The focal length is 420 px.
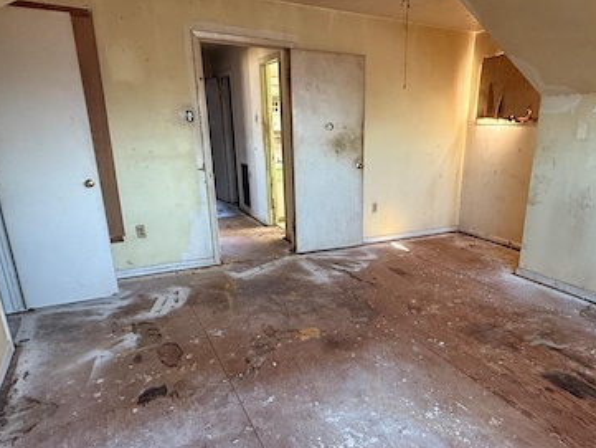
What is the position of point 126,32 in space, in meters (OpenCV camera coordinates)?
(-1.28, -1.46, 3.65)

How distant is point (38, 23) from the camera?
10.1 ft

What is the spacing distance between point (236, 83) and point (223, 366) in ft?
15.0

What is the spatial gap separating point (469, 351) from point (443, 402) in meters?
0.57

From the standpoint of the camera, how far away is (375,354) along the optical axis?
2.39 m

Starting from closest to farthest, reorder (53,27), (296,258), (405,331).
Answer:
(405,331), (53,27), (296,258)

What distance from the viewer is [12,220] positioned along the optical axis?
315 centimetres

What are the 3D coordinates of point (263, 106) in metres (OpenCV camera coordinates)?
(-0.36, -1.40, 5.39)

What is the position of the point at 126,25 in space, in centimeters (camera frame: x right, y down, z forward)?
(-127, -151, 365)

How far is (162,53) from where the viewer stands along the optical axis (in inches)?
148

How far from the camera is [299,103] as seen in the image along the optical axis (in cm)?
424

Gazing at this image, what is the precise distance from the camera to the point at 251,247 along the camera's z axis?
4783mm

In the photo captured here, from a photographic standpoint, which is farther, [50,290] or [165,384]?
[50,290]

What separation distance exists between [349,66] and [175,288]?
2.73 m

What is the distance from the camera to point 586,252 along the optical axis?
9.79 ft

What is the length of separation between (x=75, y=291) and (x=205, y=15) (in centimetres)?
246

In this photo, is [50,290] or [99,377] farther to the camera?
[50,290]

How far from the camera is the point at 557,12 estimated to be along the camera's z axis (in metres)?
2.54

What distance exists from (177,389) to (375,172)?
328 cm

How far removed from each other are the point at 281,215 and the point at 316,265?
68.8 inches

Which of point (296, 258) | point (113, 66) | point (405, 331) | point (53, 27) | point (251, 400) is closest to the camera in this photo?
point (251, 400)

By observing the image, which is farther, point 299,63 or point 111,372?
point 299,63

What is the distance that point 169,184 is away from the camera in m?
3.94
